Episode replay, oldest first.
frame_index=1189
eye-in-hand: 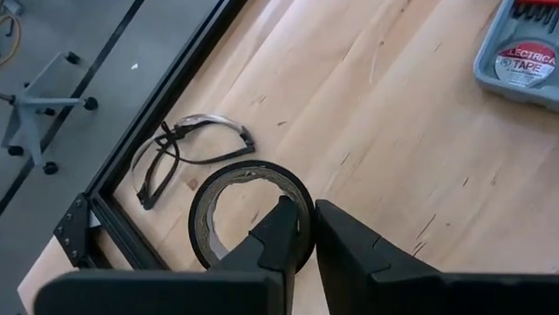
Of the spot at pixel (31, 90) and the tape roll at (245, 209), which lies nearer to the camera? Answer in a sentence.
Of the two, the spot at pixel (31, 90) and the tape roll at (245, 209), the one nearest the camera is the tape roll at (245, 209).

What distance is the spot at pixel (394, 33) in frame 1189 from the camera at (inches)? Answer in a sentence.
The camera is separated from the spot at pixel (394, 33) in frame 1189 by 10.8 inches.

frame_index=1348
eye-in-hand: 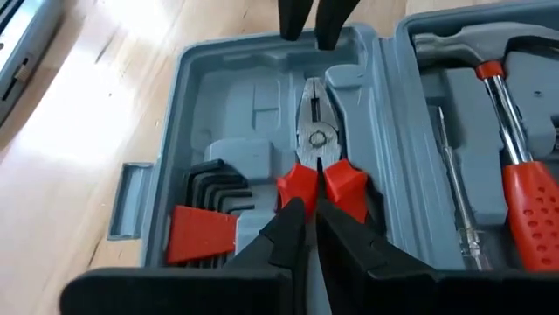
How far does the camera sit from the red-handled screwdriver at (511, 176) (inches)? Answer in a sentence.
The red-handled screwdriver at (511, 176) has a depth from the camera of 5.0 inches.

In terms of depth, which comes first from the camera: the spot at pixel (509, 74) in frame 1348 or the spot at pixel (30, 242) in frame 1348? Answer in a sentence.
Of the two, the spot at pixel (509, 74) in frame 1348 and the spot at pixel (30, 242) in frame 1348, the one nearest the camera is the spot at pixel (509, 74) in frame 1348.

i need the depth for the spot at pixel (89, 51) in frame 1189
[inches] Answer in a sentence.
The spot at pixel (89, 51) in frame 1189 has a depth from the camera of 66.4 inches.

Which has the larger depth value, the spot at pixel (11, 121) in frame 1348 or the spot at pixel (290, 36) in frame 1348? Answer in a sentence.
Of the spot at pixel (11, 121) in frame 1348 and the spot at pixel (290, 36) in frame 1348, the more distant from the viewpoint is the spot at pixel (11, 121) in frame 1348.

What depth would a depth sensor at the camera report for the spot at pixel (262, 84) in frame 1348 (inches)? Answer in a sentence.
The z-distance from the camera to the spot at pixel (262, 84) in frame 1348 is 7.3 inches.

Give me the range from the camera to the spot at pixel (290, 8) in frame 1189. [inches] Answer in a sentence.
Seen from the camera, the spot at pixel (290, 8) in frame 1189 lies at a depth of 12.6 inches.

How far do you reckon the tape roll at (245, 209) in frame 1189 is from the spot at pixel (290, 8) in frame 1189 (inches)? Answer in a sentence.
Measured point to point, the tape roll at (245, 209) in frame 1189 and the spot at pixel (290, 8) in frame 1189 are 8.5 inches apart.

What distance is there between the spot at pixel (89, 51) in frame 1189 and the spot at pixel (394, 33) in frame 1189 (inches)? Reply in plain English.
Straight-line distance, the spot at pixel (89, 51) in frame 1189 to the spot at pixel (394, 33) in frame 1189: 75.1 inches.

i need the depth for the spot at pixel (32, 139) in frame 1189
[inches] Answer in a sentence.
In camera coordinates, the spot at pixel (32, 139) in frame 1189 has a depth of 60.9 inches.

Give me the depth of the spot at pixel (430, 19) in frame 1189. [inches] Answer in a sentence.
Along the camera's viewing axis, the spot at pixel (430, 19) in frame 1189 is 10.4 inches out.

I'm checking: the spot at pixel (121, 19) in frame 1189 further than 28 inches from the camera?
Yes

